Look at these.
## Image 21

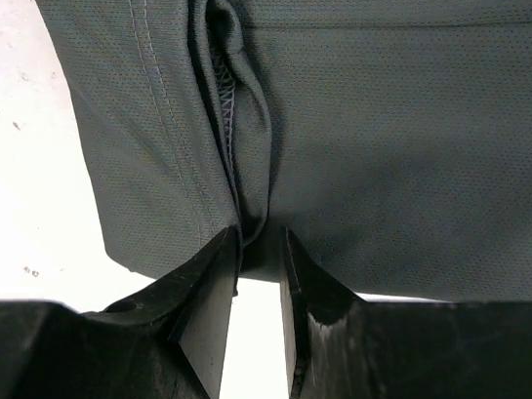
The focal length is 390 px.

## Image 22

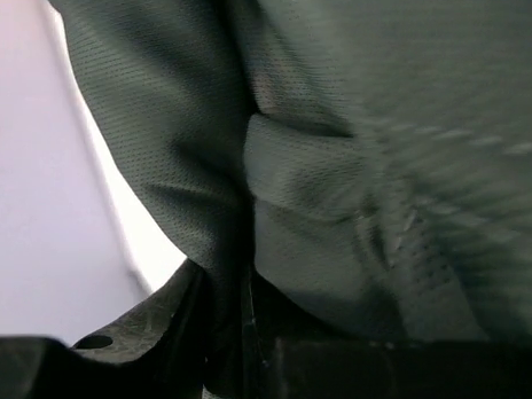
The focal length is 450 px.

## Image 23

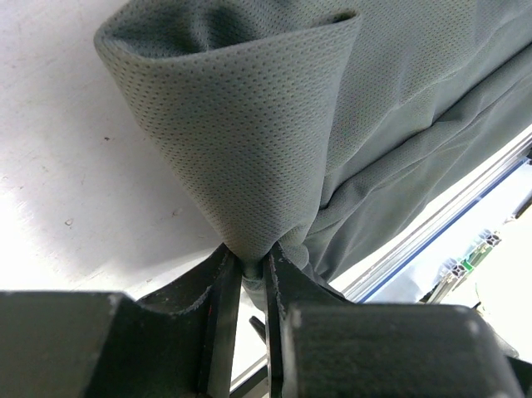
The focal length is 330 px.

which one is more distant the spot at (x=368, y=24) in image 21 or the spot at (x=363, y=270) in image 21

Depth comparison of the spot at (x=368, y=24) in image 21 and the spot at (x=363, y=270) in image 21: the farther is the spot at (x=363, y=270) in image 21.

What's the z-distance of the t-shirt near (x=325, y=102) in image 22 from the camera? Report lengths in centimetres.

Judging by eye, the t-shirt near (x=325, y=102) in image 22 is 9.0 cm from the camera.

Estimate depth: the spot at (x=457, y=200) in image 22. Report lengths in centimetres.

Measured from the camera, the spot at (x=457, y=200) in image 22 is 6.5 cm away.

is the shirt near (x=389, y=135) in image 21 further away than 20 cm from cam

no

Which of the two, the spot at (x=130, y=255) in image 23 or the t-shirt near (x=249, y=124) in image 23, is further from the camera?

Of the spot at (x=130, y=255) in image 23 and the t-shirt near (x=249, y=124) in image 23, the one with the larger depth is the spot at (x=130, y=255) in image 23.

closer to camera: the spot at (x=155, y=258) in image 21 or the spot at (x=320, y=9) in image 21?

Comparing the spot at (x=155, y=258) in image 21 with the spot at (x=320, y=9) in image 21, the nearer to the camera is the spot at (x=320, y=9) in image 21.

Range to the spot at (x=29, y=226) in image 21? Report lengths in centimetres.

Judging by eye, the spot at (x=29, y=226) in image 21 is 19.6 cm from the camera.

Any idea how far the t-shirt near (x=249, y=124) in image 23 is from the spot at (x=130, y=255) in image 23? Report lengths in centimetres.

The 3D distance between the t-shirt near (x=249, y=124) in image 23 and the spot at (x=130, y=255) in image 23 comes to 7.2 cm.

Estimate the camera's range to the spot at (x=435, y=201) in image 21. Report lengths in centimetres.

Judging by eye, the spot at (x=435, y=201) in image 21 is 13.1 cm from the camera.

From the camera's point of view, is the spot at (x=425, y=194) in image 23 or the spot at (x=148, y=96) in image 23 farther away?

Between the spot at (x=148, y=96) in image 23 and the spot at (x=425, y=194) in image 23, the more distant from the lens is the spot at (x=425, y=194) in image 23.

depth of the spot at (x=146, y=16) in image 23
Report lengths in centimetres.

Along the camera's viewing axis, the spot at (x=146, y=16) in image 23 is 6.6 cm out.

